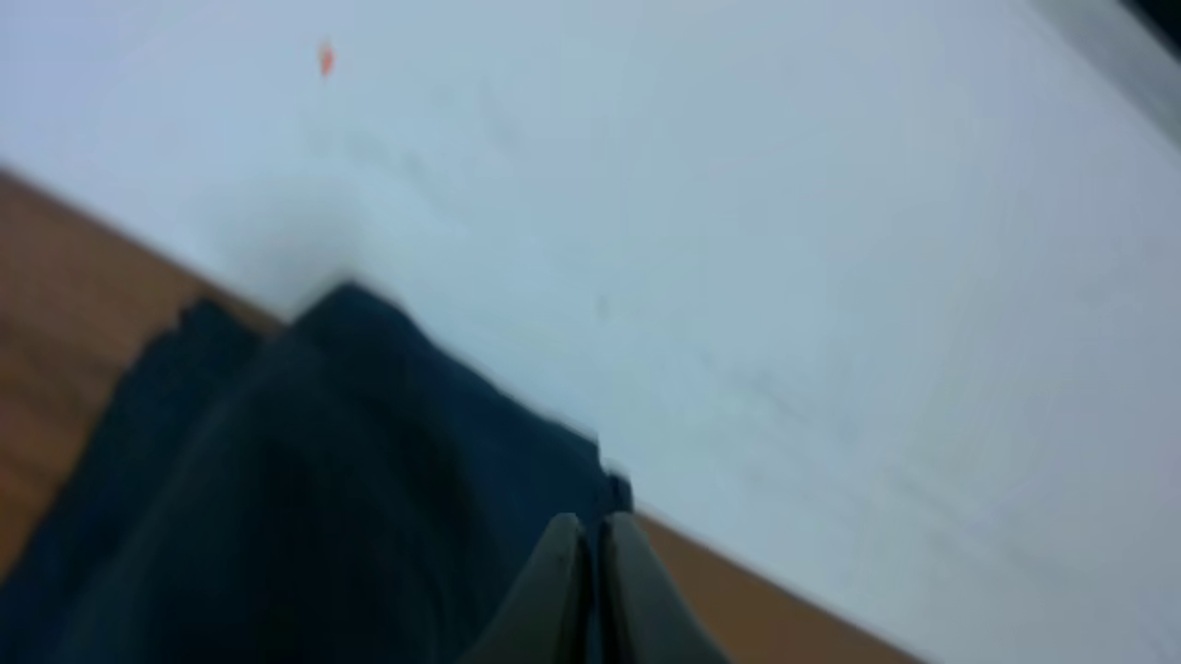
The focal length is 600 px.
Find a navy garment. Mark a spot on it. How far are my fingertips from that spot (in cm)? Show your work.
Where the fingertips would meet: at (589, 545), depth ≈ 9.5 cm
Navy garment: at (351, 454), depth ≈ 29.2 cm
Ahead = object depth - fingertip depth = 29.2 - 9.5 = 19.7 cm
Right of the fingertips ≈ -11.8 cm
Down from the fingertips ≈ 2.6 cm
Straight-line distance = √(ahead² + right² + down²) = √(19.7² + (-11.8)² + 2.6²) = 23.1 cm
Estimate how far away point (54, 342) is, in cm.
28.7
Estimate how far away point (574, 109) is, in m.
0.27
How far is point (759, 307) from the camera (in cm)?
31.8
